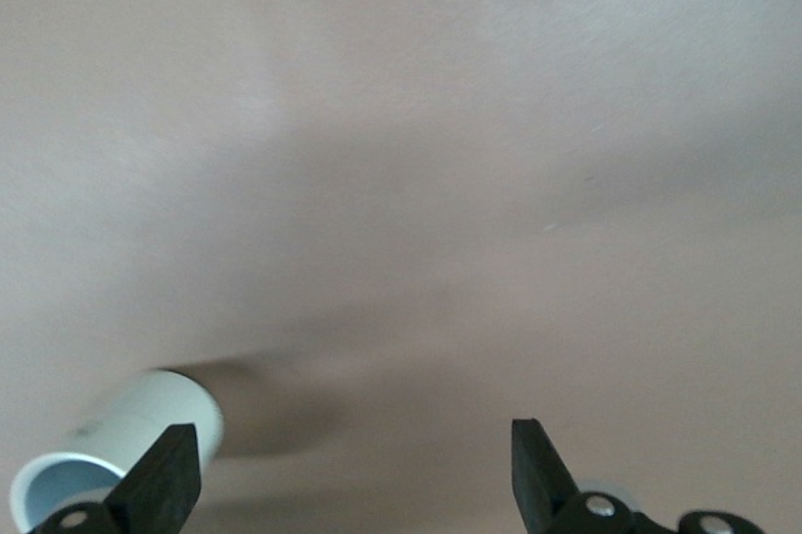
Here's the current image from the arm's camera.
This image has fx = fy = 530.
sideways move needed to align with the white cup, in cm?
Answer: 14.7 centimeters left
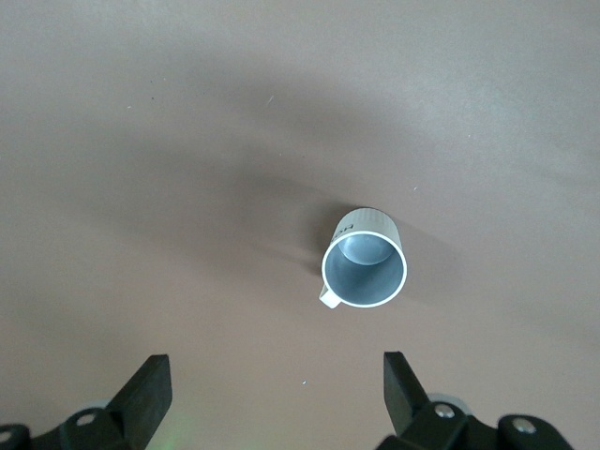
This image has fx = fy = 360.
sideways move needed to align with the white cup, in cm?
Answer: 8.8 centimeters right
